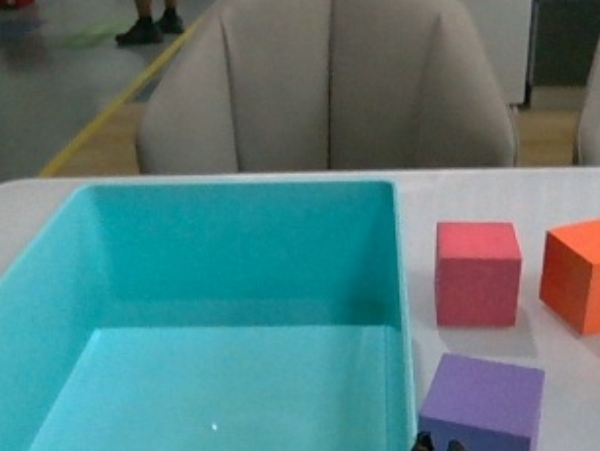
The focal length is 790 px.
Distance from camera: which is greater, the point at (335, 164) or the point at (95, 339)? -> the point at (335, 164)
what's the real distance the point at (331, 144) to the point at (303, 121) -> 2 inches
Report the depth value at the point at (246, 127). -> 44 inches
Let me know the depth of the point at (455, 93). -> 40 inches
Estimate the distance between the camera and the point at (331, 144). -> 45 inches
Work out how far the point at (95, 442) is from the point at (335, 164). -> 28 inches
For this image, is the camera closer to the point at (303, 121) or not, when compared with the point at (95, 442)? Yes or no? -> no
